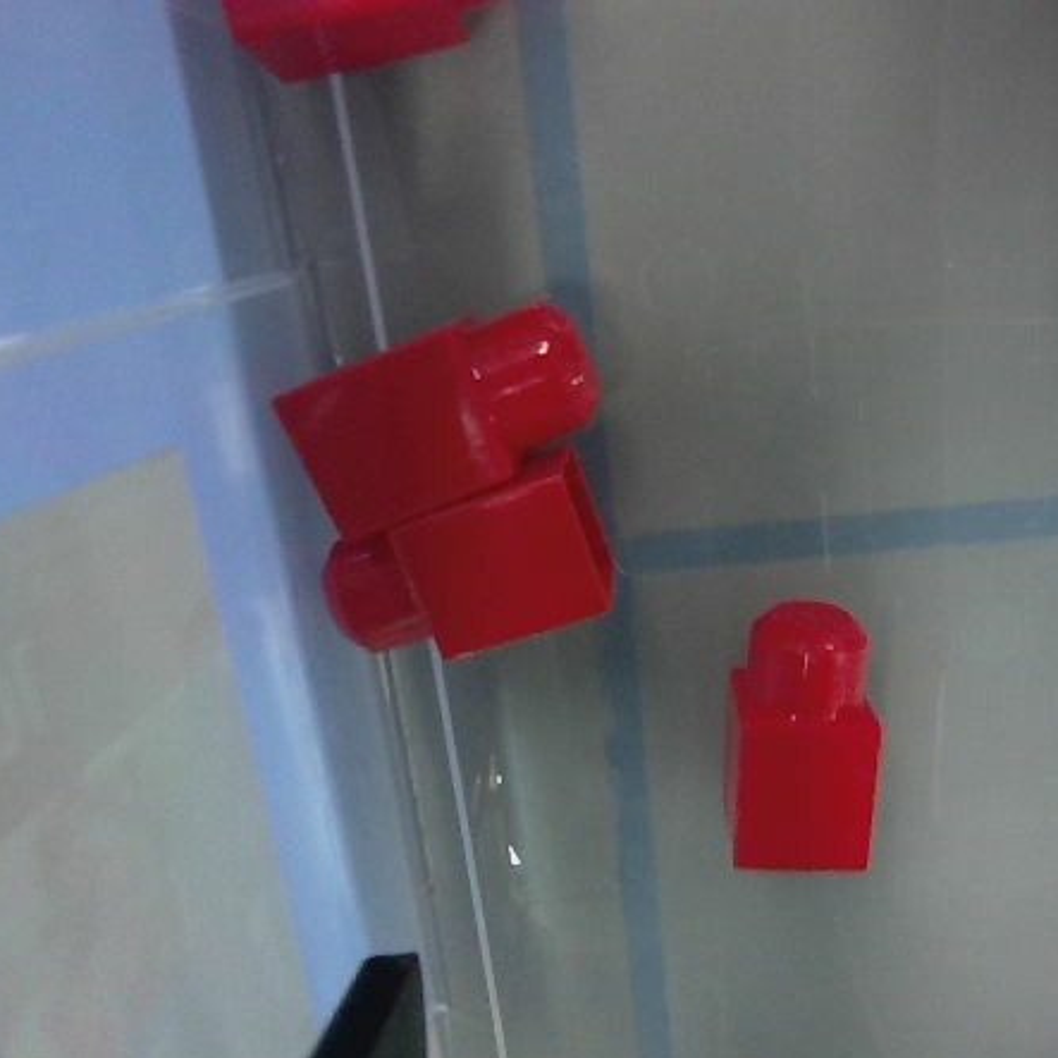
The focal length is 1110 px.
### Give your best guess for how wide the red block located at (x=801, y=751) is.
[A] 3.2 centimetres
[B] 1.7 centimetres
[A] 3.2 centimetres

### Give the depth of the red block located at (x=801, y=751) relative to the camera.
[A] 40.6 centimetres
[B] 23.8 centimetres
[B] 23.8 centimetres

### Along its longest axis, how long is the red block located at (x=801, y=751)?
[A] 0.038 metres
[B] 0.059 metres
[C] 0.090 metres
[B] 0.059 metres

